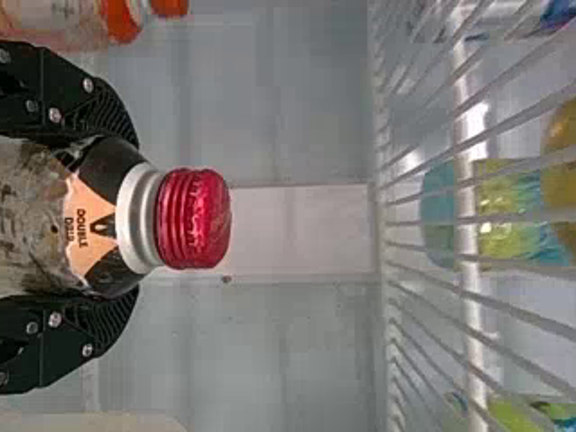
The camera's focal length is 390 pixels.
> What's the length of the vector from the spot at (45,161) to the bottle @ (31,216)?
0.021 metres
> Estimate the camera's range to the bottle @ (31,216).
0.138 metres
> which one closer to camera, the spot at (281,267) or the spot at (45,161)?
The spot at (45,161)
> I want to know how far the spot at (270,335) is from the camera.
0.378 metres
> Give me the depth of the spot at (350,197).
0.371 metres
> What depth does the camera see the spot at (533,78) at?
0.377 metres
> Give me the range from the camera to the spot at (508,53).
0.348 metres
